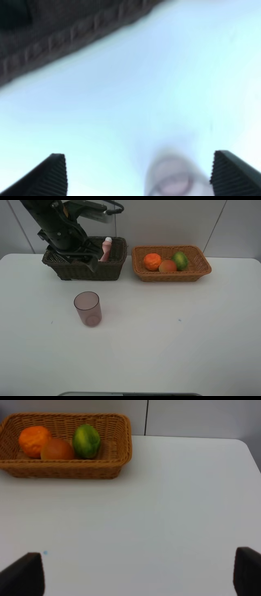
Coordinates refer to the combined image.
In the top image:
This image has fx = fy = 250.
Up or down relative to the camera picture to get the arm pointing at the blurred cup at (172, 183)?
The gripper, to aim squarely at the blurred cup at (172, 183), must move in the image down.

How much left-right adjustment before the fingers are lined up with the blurred cup at (172, 183), in cm? Roughly is fine.
I need to move sideways to line up with the blurred cup at (172, 183), and the move is 4 cm to the right.

How far does the arm still need to advance before the fingertips are even with the blurred cup at (172, 183), in cm? Roughly is fine.
The blurred cup at (172, 183) lies ahead of the gripper tips, along the gripper axis, by 12 cm.

